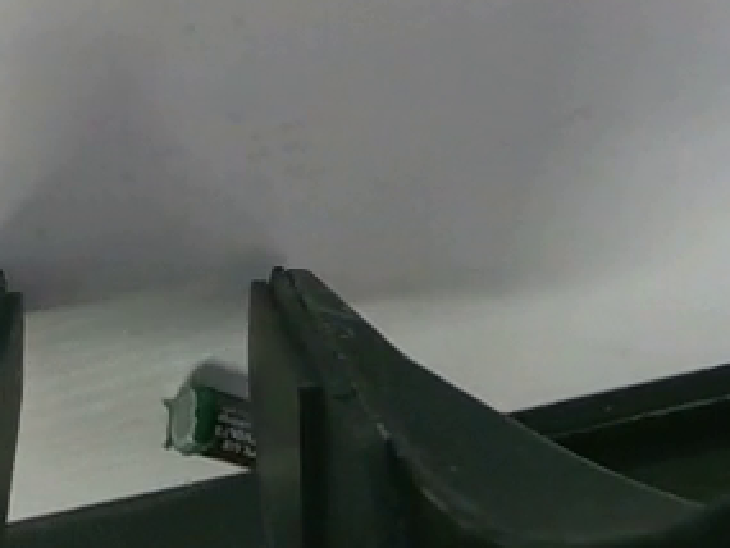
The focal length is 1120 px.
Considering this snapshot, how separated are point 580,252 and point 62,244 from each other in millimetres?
70

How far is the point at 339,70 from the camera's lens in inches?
5.29

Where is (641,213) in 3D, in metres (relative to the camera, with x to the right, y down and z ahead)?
(0.036, -0.009, 0.158)

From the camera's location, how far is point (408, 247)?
15.4 cm

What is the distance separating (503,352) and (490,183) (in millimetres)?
31

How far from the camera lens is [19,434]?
0.536 ft

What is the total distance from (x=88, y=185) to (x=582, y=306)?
73 millimetres

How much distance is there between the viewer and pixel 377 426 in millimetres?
92

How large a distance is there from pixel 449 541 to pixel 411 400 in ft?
0.100

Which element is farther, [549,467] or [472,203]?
[472,203]

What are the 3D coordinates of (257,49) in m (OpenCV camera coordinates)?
(-0.013, -0.027, 0.130)

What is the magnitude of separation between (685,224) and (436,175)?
37 mm

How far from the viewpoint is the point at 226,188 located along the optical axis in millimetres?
142

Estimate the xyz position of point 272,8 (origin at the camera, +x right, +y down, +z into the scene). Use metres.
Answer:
(-0.011, -0.031, 0.127)

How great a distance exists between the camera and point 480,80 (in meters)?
0.139

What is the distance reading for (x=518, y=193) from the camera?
0.152m

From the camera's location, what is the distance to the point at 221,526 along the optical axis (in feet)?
0.605

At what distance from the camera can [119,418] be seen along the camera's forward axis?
16.5 cm

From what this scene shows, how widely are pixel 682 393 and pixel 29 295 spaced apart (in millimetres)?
101
